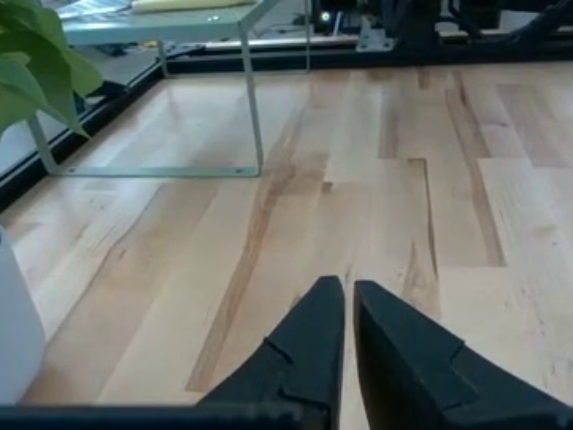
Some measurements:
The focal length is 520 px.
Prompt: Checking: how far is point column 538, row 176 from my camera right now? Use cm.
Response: Close to 39.5 cm.

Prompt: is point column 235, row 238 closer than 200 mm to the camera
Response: no

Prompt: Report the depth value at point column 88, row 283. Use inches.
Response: 13.6 in or so.

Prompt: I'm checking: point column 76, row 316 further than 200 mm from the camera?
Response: yes

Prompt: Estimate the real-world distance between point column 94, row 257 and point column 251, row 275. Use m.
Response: Somewhere around 0.120 m.

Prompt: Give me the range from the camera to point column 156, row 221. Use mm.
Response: I'd estimate 401 mm.

